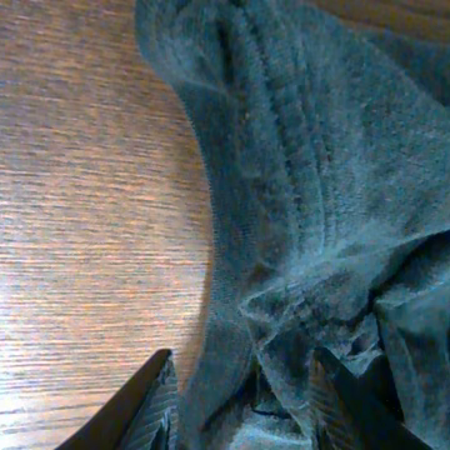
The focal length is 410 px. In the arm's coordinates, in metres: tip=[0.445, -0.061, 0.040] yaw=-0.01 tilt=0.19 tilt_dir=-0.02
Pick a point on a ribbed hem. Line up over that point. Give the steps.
Ribbed hem: at (290, 163)
Spot straight below the gripper: (217, 270)
Gap right in the picture ≈ 0.017 m
Gap up in the picture ≈ 0.041 m
Picture right, in the arm's axes = (cos(yaw), sin(yaw)) = (cos(-0.01), sin(-0.01)) = (1.000, -0.010)
Picture up, in the arm's axes = (-sin(yaw), cos(yaw)) = (0.010, 1.000)
Move = gap right * picture right + gap up * picture up = 0.017 * (1.000, -0.010) + 0.041 * (0.010, 1.000) = (0.017, 0.041) m
Goal = tip + move = (0.445, -0.061) + (0.017, 0.041) = (0.462, -0.020) m
Distance to move = sqrt(0.017^2 + 0.041^2) = 0.044 m
Lined up before moving (within 0.02 m)? 0.044 >= 0.02, so no
